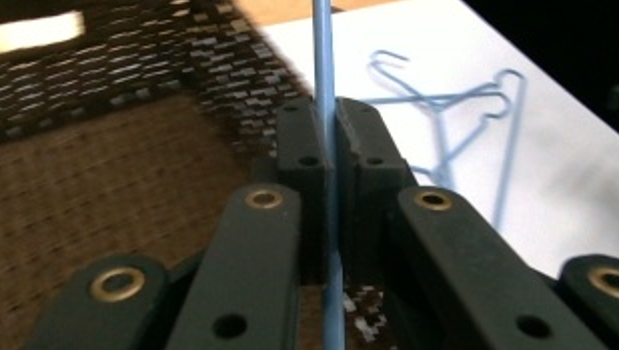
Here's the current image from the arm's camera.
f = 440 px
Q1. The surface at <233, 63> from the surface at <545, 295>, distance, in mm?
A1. 298 mm

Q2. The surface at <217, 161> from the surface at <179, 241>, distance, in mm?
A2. 81 mm

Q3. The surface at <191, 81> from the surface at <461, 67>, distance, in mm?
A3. 384 mm

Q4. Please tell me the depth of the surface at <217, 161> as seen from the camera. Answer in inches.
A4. 14.3 in

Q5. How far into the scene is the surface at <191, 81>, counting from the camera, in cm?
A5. 38.6 cm

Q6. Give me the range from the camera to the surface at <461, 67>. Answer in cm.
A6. 59.8 cm

